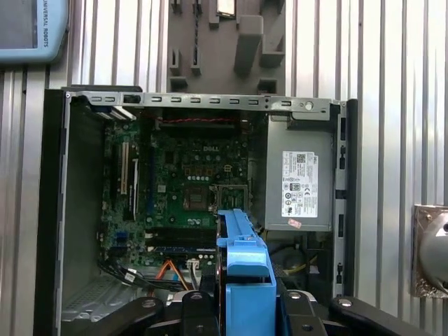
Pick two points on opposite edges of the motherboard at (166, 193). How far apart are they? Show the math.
True span: about 24.4 cm
Endpoints: (102, 190), (249, 199)
Span in the image = sqrt((249 - 102)^2 + (199 - 190)^2) = 147 px
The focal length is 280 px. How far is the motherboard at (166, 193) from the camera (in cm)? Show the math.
Distance = focal length * true span / span in the image = 280 * 24.4 / 147 = 46.5 cm
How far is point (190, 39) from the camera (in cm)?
48.5
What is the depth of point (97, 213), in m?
0.448
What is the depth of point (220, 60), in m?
0.485
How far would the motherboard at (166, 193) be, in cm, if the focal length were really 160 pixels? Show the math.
Distance = focal length * true span / span in the image = 160 * 24.4 / 147 = 26.6 cm
